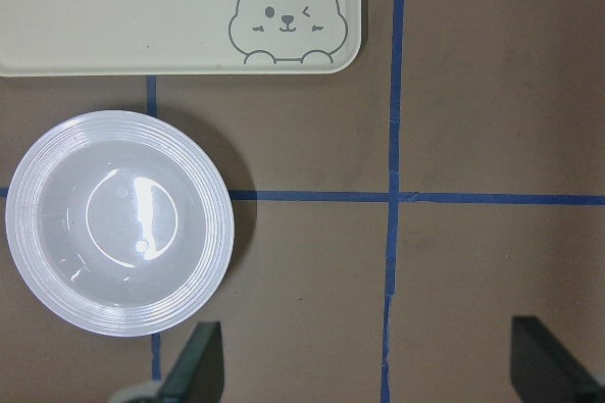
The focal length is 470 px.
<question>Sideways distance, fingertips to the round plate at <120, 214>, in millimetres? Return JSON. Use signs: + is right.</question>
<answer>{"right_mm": -226}</answer>
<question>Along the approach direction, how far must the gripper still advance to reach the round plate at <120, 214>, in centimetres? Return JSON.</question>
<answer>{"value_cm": 32.2}</answer>
